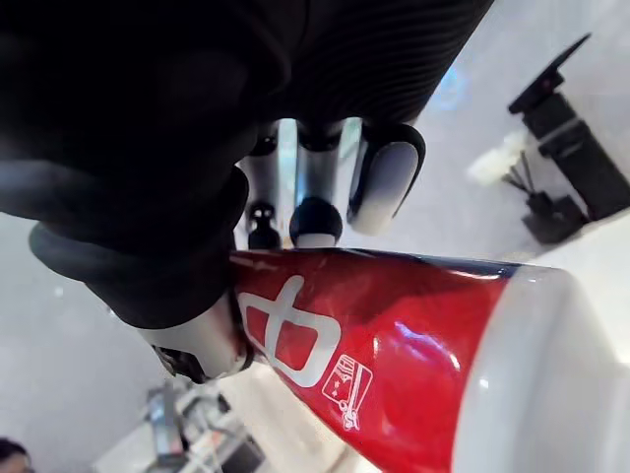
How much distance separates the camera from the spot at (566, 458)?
4.9 centimetres.

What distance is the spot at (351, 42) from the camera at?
5.6 centimetres.

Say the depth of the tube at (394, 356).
6.0 centimetres.

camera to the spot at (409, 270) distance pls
6.7 centimetres.

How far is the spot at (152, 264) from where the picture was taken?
6.2 centimetres.

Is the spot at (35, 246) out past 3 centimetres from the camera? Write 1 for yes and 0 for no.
1

